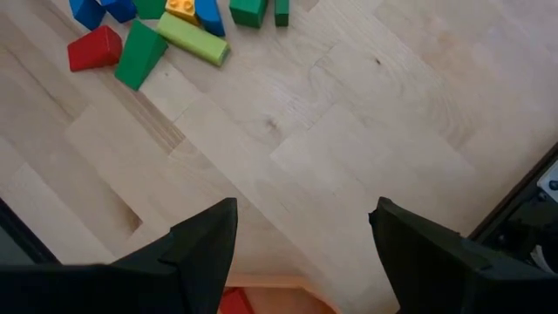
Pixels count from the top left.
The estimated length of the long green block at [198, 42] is 3.0 inches.
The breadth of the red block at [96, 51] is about 1.4 inches.
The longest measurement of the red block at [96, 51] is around 2.4 inches.
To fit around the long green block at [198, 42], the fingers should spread 1.0 inches.
